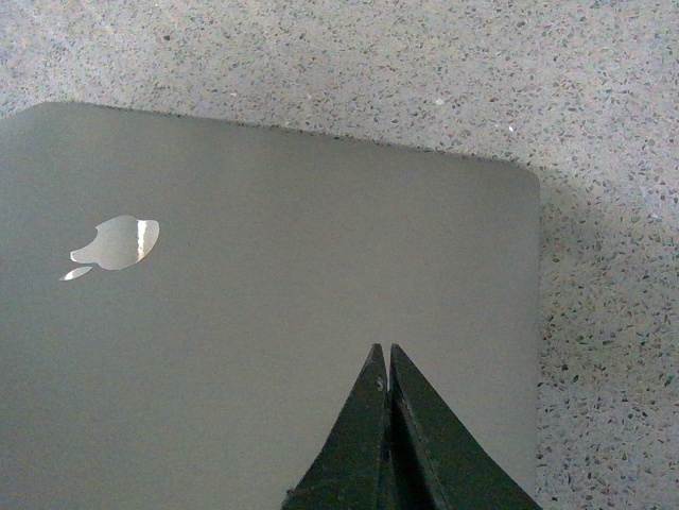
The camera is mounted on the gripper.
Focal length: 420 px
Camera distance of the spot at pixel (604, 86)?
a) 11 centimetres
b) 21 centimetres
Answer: b)
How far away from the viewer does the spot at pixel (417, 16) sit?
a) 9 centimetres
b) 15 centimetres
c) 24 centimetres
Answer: c)
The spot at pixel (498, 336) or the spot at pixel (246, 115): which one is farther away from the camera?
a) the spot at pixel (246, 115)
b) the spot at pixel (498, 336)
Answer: a)
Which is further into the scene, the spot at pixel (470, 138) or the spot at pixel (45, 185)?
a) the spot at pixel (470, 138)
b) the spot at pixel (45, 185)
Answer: b)
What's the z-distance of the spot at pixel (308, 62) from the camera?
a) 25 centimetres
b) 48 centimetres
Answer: a)
